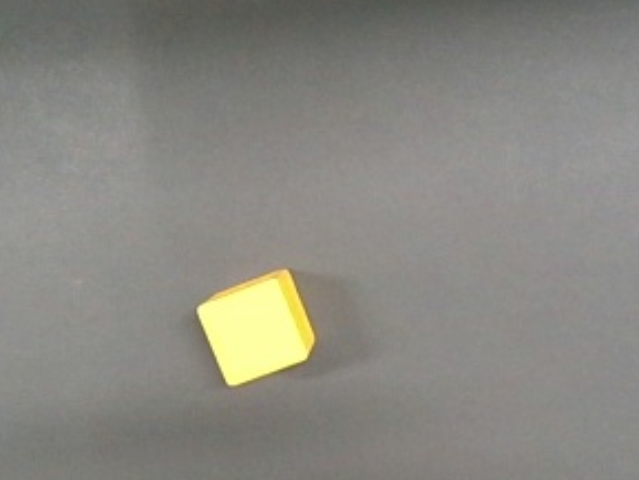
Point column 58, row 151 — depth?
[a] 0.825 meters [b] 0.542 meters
b
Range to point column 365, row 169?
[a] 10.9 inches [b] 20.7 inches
b
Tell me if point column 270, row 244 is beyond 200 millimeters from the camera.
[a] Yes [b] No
a
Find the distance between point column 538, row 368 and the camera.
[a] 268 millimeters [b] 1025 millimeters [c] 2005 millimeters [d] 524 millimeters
d
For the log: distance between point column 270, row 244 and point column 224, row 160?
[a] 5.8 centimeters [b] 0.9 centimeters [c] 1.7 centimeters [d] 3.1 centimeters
a
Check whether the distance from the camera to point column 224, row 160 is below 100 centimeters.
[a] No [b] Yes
b
